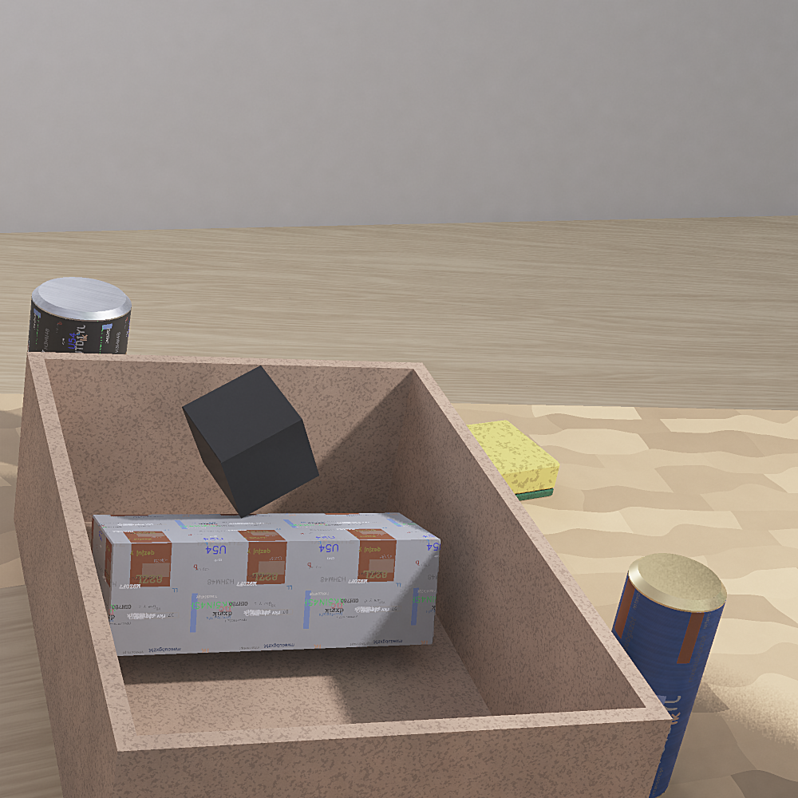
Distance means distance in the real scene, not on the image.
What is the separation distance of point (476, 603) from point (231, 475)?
0.543ft

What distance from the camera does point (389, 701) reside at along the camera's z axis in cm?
90.8

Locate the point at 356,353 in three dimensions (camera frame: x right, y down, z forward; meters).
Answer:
(-0.082, -0.086, 3.005)

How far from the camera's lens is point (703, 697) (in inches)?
38.28

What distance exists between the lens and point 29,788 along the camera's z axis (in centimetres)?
79.2

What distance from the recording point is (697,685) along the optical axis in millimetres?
841

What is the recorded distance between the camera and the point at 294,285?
326.3 cm

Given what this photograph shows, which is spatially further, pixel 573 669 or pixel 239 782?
pixel 573 669

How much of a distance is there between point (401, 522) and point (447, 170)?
283.0 cm

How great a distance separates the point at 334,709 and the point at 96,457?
23.8cm

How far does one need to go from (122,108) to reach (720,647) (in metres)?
2.470

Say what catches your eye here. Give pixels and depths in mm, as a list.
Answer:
- box (265, 581): 886 mm

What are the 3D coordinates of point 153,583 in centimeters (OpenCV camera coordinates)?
(-13.5, 10.1, 86.4)

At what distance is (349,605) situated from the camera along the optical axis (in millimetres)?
905

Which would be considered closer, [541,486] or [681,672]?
[681,672]

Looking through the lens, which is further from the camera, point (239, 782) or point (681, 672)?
point (681, 672)

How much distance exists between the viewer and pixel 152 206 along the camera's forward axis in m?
3.381

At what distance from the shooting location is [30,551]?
3.055 feet
